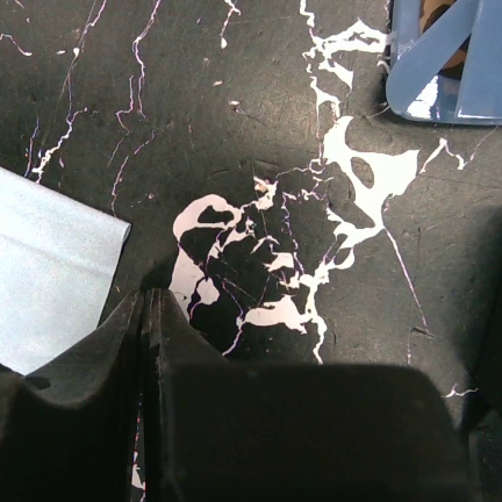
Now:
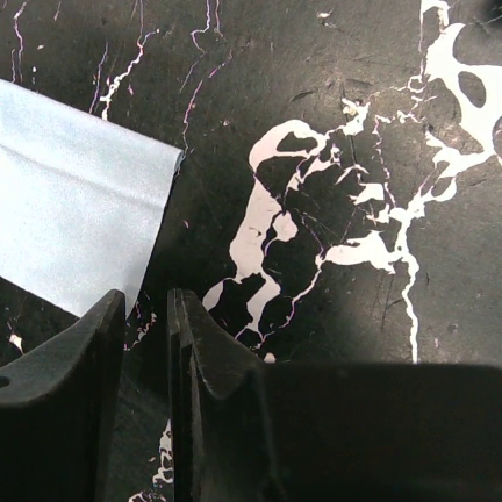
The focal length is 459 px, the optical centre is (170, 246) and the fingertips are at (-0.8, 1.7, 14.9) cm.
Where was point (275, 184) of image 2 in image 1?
[198, 252]
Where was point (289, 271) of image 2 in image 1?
[213, 332]
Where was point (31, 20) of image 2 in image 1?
out of view
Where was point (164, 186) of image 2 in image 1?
[113, 257]
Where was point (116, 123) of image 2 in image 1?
[63, 195]
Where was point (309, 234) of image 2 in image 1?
[230, 298]
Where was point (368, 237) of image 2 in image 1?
[282, 301]
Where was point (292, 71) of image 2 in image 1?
[208, 151]
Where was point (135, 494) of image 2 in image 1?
out of view
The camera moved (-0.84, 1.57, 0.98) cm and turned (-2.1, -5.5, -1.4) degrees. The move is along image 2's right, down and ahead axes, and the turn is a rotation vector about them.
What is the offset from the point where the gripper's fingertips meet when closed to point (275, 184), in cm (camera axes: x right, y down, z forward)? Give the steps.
In image 1: (198, 252)
Lens distortion: small
Corrected for the turn = (198, 252) rotated by (2.1, 5.5, 1.4) degrees = (243, 236)
Shift in y = 236 − 184 = 52 px
Pixels from centre = 236 − 246 = -10 px
Depth = (focal length × move down − pixels from centre × move ahead) / shift = (459 × 1.57 − (-10) × 0.98) / 52 = (720.63 − (-9.8)) / 52 = 730.43 / 52 = 14.0 cm
Right of the camera = (x − centre x) × depth / focal length = (275 − 170) × 14.0 / 459 = 3.2 cm
Down from the camera = (y − centre y) × depth / focal length = (184 − 246) × 14.0 / 459 = -1.9 cm
Offset = (right, down, depth) − fingertips = (3.2, -1.9, 14.0) − (-0.8, 1.7, 14.9) = (4.0, -3.6, -0.9) cm
Would the fingertips close on that exact spot? no
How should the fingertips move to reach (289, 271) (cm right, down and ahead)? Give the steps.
In image 1: (213, 332)
Lens distortion: small
Corrected for the turn = (213, 332) rotated by (2.1, 5.5, 1.4) degrees = (256, 317)
Shift in y = 317 − 271 = 46 px
Pixels from centre = 317 − 246 = 71 px
Depth = (focal length × move down − pixels from centre × move ahead) / shift = (459 × 1.57 − 71 × 0.98) / 46 = (720.63 − 69.58) / 46 = 651.05 / 46 = 14.2 cm
Right of the camera = (x − centre x) × depth / focal length = (289 − 170) × 14.2 / 459 = 3.7 cm
Down from the camera = (y − centre y) × depth / focal length = (271 − 246) × 14.2 / 459 = 0.8 cm
Offset = (right, down, depth) − fingertips = (3.7, 0.8, 14.2) − (-0.8, 1.7, 14.9) = (4.5, -0.9, -0.7) cm
Would the fingertips close on that exact spot? maybe
